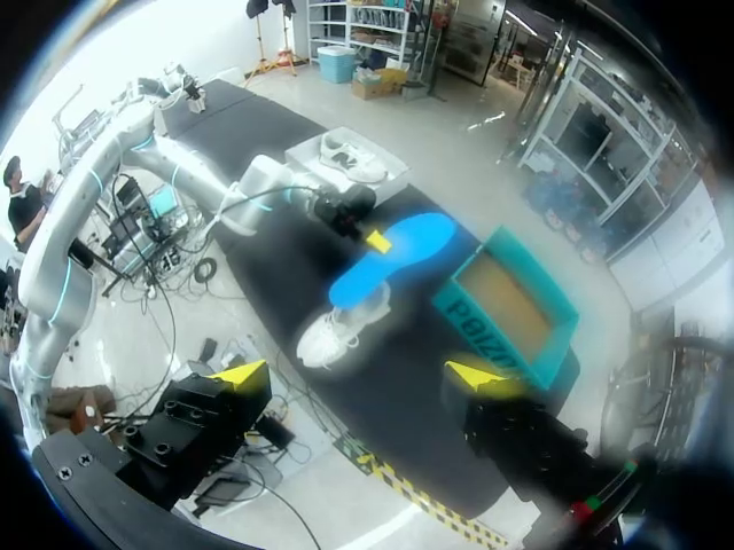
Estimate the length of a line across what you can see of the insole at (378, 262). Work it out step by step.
Real span ~ 25.3 cm
Edges: (329, 294), (448, 218)
Span in the image = sqrt((448 - 329)**2 + (294 - 218)**2) = 141 px
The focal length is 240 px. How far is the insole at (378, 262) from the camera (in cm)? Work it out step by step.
Depth = focal length * real span / span in the image = 240 * 25.3 / 141 = 43.1 cm
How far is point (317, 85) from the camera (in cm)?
288.8
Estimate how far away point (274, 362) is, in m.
1.26
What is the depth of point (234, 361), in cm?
112.4
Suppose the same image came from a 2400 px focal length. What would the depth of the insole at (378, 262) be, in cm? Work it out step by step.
Depth = focal length * real span / span in the image = 2400 * 25.3 / 141 = 430.6 cm
